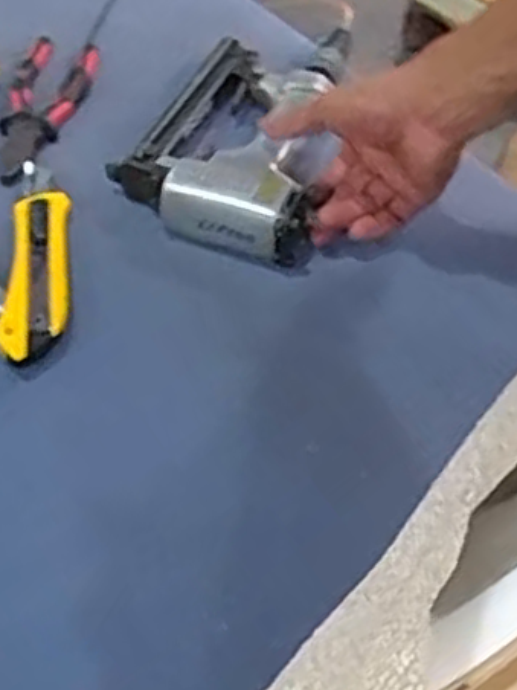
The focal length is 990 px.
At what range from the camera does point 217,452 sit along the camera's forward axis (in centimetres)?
54.7

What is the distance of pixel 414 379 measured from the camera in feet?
1.95

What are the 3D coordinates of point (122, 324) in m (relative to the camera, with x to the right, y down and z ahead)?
(-0.081, -0.012, 0.592)

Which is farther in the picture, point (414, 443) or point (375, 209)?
point (375, 209)

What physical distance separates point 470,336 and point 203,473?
19.7cm

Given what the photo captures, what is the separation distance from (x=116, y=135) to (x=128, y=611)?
1.171 ft

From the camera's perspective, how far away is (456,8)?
2.05 meters

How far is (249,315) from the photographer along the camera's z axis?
61.3 cm

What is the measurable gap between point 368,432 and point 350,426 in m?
0.01

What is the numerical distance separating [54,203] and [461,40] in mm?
275

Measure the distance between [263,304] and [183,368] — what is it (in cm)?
7.5

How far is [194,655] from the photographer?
478 mm

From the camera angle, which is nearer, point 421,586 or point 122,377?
point 421,586

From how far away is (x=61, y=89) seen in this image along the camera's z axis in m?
0.72

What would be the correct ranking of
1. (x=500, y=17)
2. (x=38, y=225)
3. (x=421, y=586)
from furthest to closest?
(x=38, y=225) → (x=500, y=17) → (x=421, y=586)

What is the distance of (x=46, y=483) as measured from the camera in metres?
0.53

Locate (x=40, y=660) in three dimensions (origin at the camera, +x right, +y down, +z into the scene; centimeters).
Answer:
(-10.3, 14.9, 47.3)

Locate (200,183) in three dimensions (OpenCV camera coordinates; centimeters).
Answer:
(-3.7, -10.3, 63.1)

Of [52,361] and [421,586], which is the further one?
[52,361]

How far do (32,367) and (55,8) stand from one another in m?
0.37

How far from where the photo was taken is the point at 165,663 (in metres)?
0.47

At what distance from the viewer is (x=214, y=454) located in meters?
0.55

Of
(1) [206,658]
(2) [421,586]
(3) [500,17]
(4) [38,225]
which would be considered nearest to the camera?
(2) [421,586]
